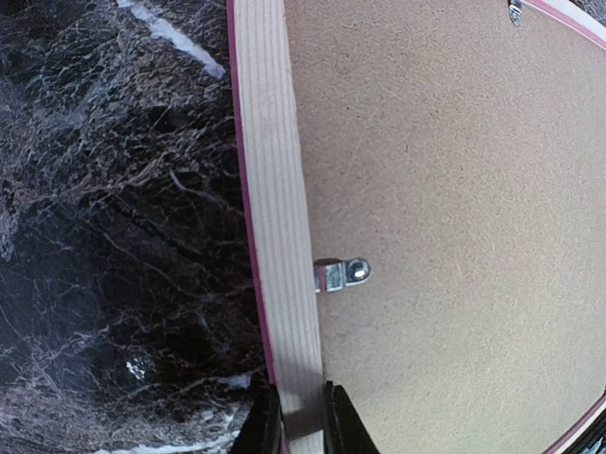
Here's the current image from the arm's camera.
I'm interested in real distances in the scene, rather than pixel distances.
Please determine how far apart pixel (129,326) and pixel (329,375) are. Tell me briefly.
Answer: The straight-line distance between pixel (129,326) and pixel (329,375) is 7.1 cm.
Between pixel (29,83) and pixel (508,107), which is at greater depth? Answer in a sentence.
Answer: Of pixel (29,83) and pixel (508,107), the one farther from the camera is pixel (508,107).
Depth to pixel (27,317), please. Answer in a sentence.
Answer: The distance from the camera to pixel (27,317) comes out to 8.2 cm.
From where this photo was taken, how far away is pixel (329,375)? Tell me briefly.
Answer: The distance from the camera to pixel (329,375) is 10.8 cm.
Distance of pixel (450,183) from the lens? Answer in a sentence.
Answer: From the viewpoint of this photo, pixel (450,183) is 11.2 cm away.
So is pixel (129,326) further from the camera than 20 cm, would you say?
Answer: No
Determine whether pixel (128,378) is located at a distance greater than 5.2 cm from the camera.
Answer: Yes
